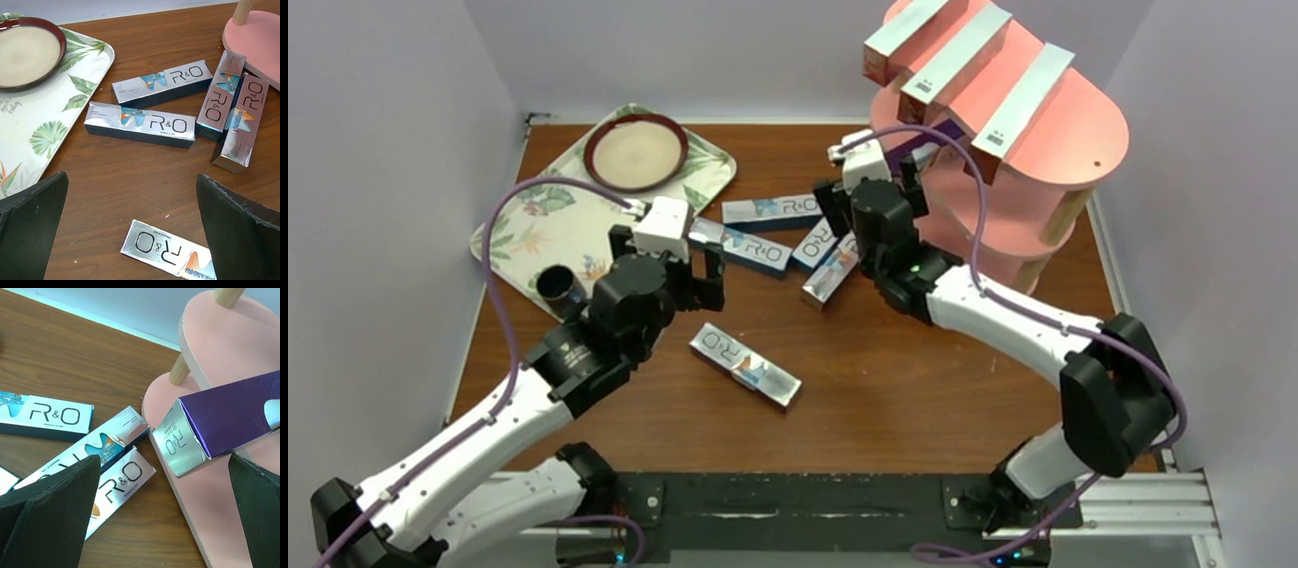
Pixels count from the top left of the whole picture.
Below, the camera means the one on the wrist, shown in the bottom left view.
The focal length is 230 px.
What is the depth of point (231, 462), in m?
0.145
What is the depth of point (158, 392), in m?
0.397
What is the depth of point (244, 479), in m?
0.121
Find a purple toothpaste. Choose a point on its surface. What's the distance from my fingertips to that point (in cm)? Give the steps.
Where the fingertips would meet: pixel (164, 459), depth ~ 14.9 cm
Purple toothpaste: pixel (255, 413), depth ~ 14.7 cm
Forward = object depth - fingertip depth = 14.7 - 14.9 = -0.2 cm
Right of the fingertips ~ 5.8 cm
Down from the fingertips ~ -2.9 cm
Straight-line distance = sqrt(forward**2 + right**2 + down**2) = sqrt((-0.2)**2 + 5.8**2 + (-2.9)**2) = 6.5 cm
